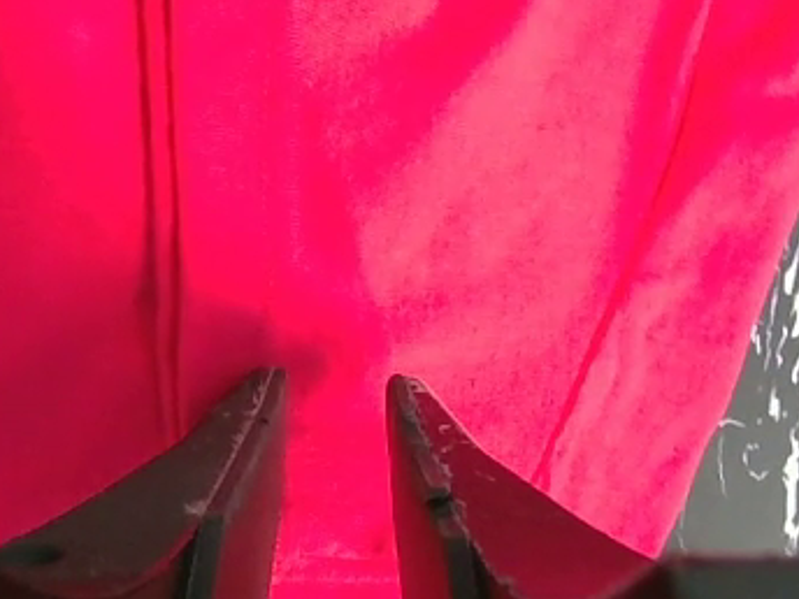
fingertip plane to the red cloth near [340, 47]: 35 mm
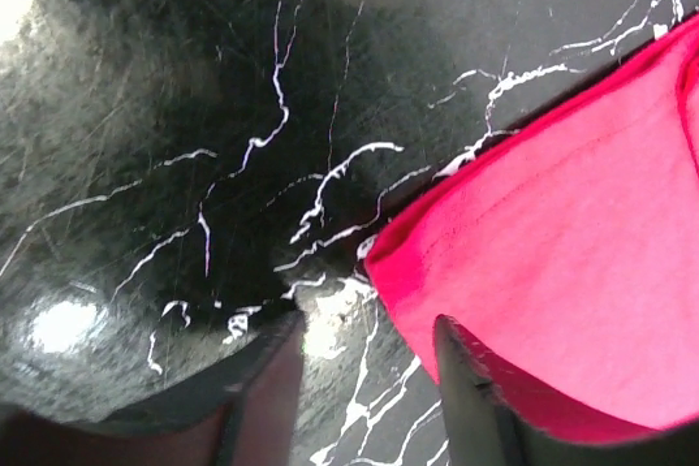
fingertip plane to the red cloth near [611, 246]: 46 mm
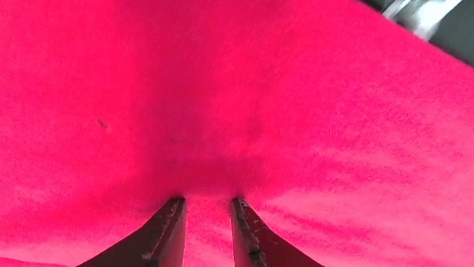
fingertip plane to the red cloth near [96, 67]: 13 mm
